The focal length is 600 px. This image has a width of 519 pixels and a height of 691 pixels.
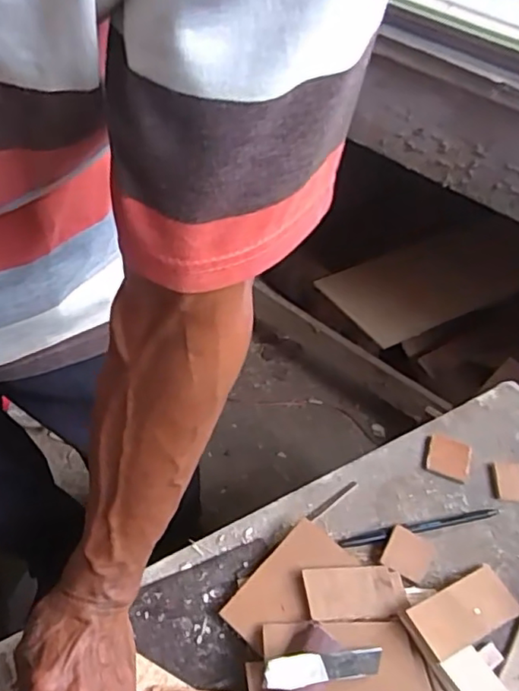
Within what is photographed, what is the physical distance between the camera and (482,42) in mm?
762

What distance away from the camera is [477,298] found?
3.803ft

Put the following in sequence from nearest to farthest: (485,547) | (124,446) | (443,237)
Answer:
(124,446)
(485,547)
(443,237)

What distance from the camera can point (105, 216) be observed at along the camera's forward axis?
0.405 meters

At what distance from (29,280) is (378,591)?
0.353m

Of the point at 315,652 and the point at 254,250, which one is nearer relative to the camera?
the point at 254,250

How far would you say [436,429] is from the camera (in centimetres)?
59.6

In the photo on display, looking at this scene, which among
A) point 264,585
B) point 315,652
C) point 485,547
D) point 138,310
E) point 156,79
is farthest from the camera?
point 485,547

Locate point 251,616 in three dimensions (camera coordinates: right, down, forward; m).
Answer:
(-0.007, 0.214, 0.444)

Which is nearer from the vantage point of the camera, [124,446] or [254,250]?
[254,250]

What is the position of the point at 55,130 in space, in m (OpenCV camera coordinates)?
(-0.082, -0.083, 0.242)

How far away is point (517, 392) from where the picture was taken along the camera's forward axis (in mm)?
636

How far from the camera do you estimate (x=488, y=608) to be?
1.559 ft

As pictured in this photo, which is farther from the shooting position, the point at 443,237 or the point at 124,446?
the point at 443,237

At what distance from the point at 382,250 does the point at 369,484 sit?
0.761 meters

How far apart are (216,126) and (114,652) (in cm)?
34.4

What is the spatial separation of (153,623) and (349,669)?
0.497 ft

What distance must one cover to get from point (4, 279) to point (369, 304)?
37.23 inches

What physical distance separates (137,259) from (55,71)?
3.09 inches

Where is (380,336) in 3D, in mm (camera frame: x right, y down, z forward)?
(234, -8, 1239)

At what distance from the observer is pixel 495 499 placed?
21.92 inches

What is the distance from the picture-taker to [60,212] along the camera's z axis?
1.219 ft

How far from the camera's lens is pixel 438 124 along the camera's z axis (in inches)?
32.83
